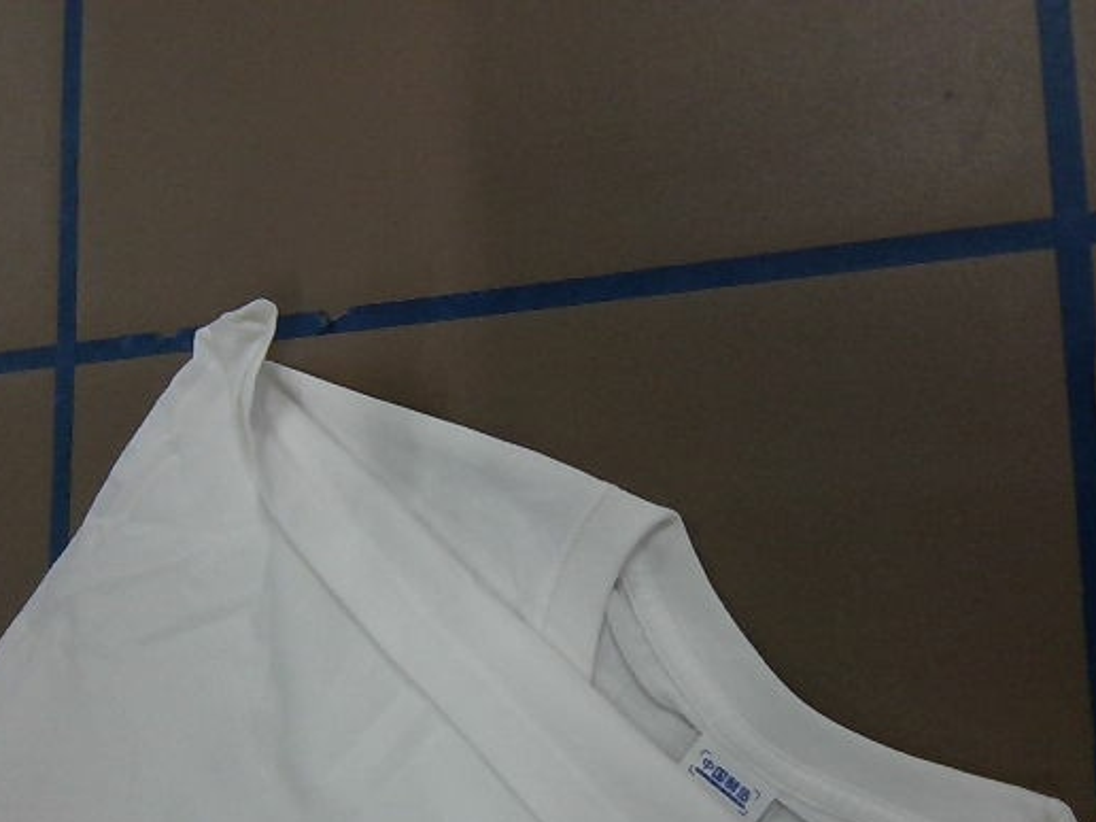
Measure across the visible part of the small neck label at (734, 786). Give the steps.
Real span ~ 2.9 cm
Edges: (694, 746), (760, 812)
Span in the image = sqrt((760 - 694)**2 + (812 - 746)**2) = 93 px
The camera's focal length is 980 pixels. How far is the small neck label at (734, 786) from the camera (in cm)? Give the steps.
Distance from the camera = focal length * real span / span in the image = 980 * 2.9 / 93 = 30.6 cm
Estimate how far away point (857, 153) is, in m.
0.333
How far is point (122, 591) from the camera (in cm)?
39.1
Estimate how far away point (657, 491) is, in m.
0.341
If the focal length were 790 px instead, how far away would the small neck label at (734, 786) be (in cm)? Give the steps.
Distance from the camera = focal length * real span / span in the image = 790 * 2.9 / 93 = 24.6 cm
